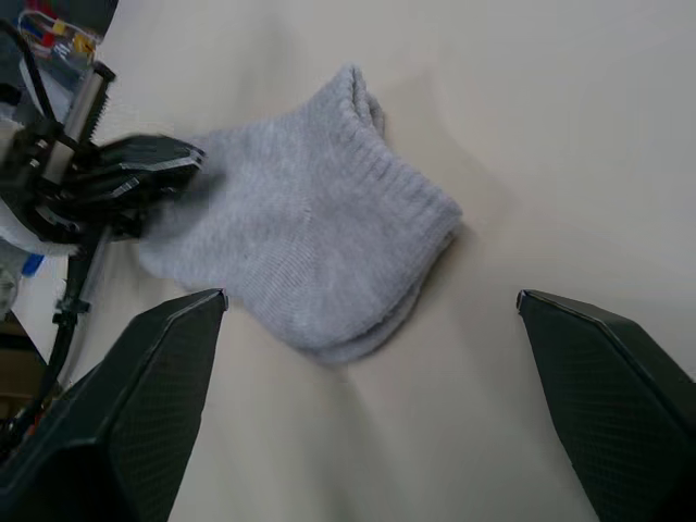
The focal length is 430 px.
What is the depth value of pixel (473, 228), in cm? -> about 11.5 cm
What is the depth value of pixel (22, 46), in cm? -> about 20.3 cm
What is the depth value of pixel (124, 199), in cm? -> about 21.0 cm
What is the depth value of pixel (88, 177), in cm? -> about 20.4 cm
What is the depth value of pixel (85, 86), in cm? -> about 21.2 cm
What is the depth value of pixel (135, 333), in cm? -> about 7.1 cm
